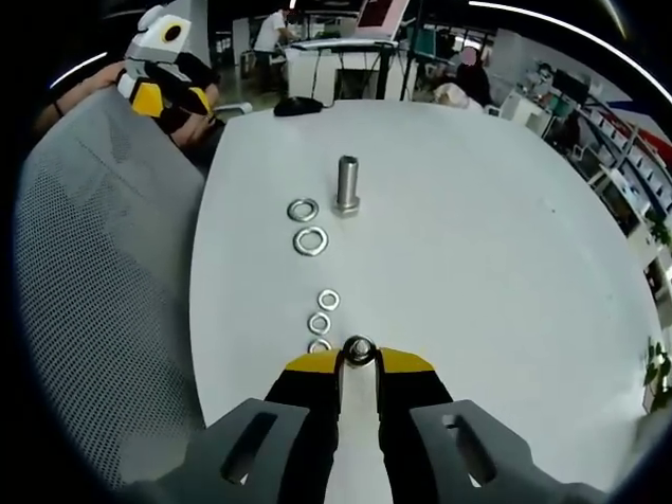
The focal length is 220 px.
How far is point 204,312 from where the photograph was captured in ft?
0.597

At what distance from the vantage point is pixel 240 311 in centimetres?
18.4

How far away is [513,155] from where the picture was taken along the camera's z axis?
402 millimetres

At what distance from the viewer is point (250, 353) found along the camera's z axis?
163 mm

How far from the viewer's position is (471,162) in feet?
1.116

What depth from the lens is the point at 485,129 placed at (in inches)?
18.66

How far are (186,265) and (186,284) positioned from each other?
26 millimetres

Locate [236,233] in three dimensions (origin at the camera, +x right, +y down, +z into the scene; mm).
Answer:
(-113, -21, 236)

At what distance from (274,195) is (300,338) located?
179 millimetres

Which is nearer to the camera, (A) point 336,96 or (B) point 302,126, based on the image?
(B) point 302,126

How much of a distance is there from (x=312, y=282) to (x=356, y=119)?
38.1 centimetres

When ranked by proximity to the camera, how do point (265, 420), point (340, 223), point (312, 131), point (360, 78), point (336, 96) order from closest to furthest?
point (265, 420) < point (340, 223) < point (312, 131) < point (360, 78) < point (336, 96)

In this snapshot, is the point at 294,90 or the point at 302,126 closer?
the point at 302,126

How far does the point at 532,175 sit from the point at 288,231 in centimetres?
55.3

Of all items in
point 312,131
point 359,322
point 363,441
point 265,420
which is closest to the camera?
point 265,420

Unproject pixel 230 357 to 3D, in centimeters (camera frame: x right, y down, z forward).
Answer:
(-9.1, 8.9, 16.0)

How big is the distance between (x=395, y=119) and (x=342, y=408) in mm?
525

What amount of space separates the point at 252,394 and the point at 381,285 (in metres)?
0.148

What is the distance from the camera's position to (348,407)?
139mm

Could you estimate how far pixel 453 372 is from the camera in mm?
150

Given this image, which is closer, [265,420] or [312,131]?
[265,420]

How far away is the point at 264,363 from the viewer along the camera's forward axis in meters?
0.158

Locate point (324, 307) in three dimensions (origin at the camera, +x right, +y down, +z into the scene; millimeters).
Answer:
(-10, 47, 186)
